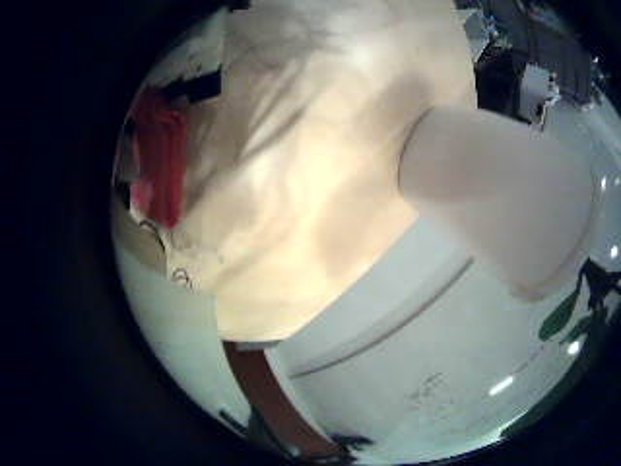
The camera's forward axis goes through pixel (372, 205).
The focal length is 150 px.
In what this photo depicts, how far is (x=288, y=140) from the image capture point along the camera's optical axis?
93mm

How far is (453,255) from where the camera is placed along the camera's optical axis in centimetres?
61.0

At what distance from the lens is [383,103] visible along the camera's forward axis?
0.118 m

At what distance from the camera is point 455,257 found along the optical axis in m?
0.603

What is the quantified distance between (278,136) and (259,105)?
27 mm

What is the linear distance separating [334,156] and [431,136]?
9.9 cm

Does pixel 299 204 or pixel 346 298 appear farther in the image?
pixel 346 298

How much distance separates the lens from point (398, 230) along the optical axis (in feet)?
0.901

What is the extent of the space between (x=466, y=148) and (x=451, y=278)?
66.6 centimetres

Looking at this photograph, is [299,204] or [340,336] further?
[340,336]

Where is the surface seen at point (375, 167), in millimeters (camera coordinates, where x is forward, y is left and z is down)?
(157, -3, -41)

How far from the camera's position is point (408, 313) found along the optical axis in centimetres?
59.5

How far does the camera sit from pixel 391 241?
28.3cm

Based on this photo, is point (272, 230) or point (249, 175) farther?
point (272, 230)

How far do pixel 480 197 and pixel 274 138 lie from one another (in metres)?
0.165

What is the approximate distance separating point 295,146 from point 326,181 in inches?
1.70

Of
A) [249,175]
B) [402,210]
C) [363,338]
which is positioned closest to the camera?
[249,175]

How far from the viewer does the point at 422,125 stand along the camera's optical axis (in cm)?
14.7

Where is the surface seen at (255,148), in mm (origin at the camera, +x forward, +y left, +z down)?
(81, 83, -40)

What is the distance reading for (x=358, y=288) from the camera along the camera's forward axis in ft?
2.456

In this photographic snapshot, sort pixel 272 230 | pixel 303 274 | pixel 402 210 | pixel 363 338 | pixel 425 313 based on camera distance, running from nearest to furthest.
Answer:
pixel 272 230, pixel 303 274, pixel 402 210, pixel 425 313, pixel 363 338

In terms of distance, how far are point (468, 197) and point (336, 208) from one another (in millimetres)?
131

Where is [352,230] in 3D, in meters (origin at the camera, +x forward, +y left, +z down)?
(0.193, 0.027, 0.033)
